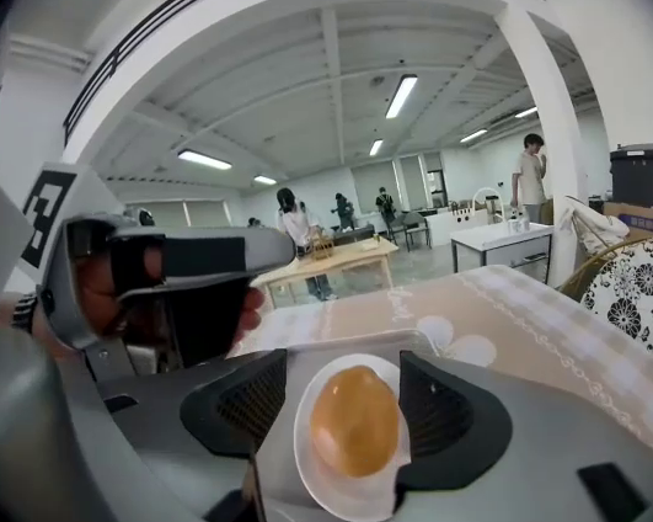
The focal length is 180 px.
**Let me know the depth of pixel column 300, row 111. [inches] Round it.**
Around 93 inches

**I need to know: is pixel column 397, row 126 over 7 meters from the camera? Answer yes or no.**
No

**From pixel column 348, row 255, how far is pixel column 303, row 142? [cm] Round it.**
Around 308 centimeters

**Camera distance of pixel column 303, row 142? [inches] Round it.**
Around 137 inches

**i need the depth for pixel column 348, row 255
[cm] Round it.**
Around 171 centimeters

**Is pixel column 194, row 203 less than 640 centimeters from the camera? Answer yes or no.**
Yes

